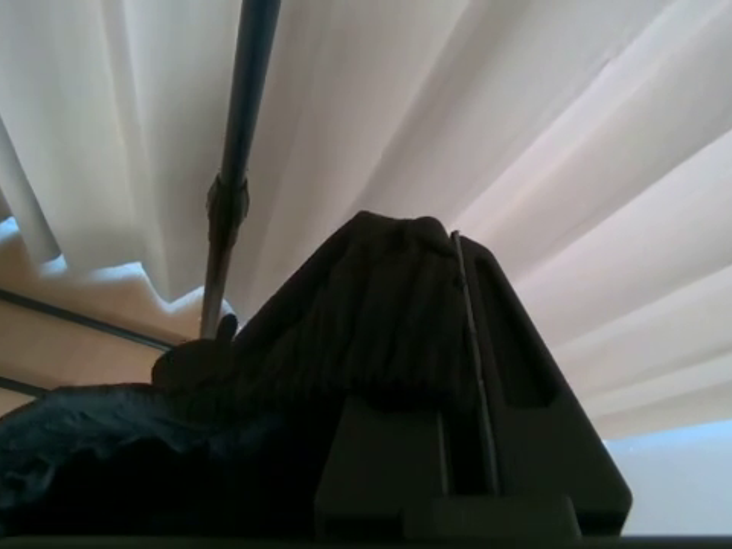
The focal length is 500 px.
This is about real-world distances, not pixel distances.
How long would a straight line from the spot at pixel [670, 394] to the spot at pixel [72, 272] be? 1.329 m
Tell me how far into the scene the spot at pixel [72, 272] sits, measured from the camera. 1.152 m
Which is at less depth: the spot at pixel [104, 153] or the spot at pixel [145, 313]? the spot at pixel [104, 153]
How far off is the spot at pixel [145, 313] from the spot at pixel [98, 342]? 0.112 m
Tell me the distance between the spot at pixel [249, 260] and the spot at pixel [104, 153]. 0.291 m
Find the distance between the spot at pixel [249, 260] and the camera. 0.942 m
